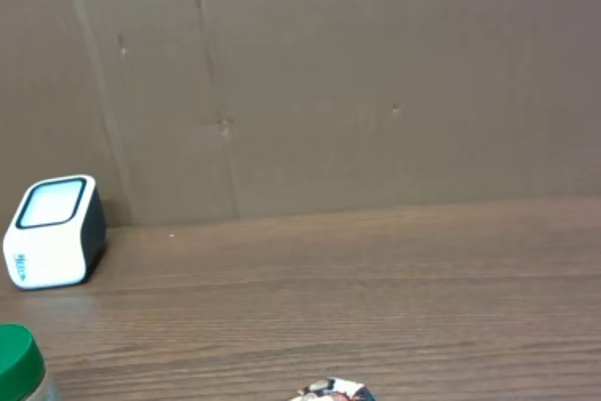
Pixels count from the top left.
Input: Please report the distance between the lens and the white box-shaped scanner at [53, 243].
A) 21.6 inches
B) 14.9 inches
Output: A) 21.6 inches
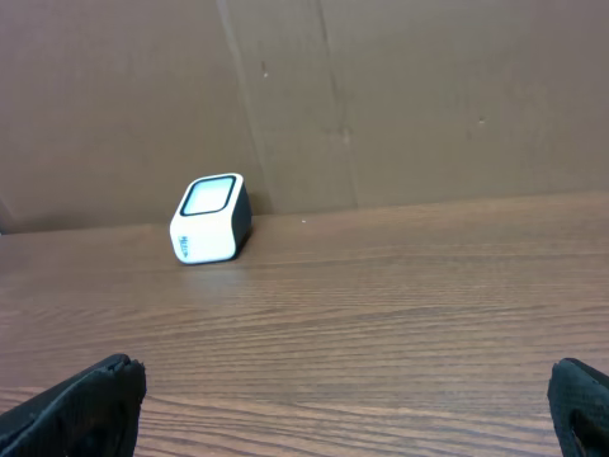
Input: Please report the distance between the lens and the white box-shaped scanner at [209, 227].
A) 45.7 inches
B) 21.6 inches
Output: B) 21.6 inches
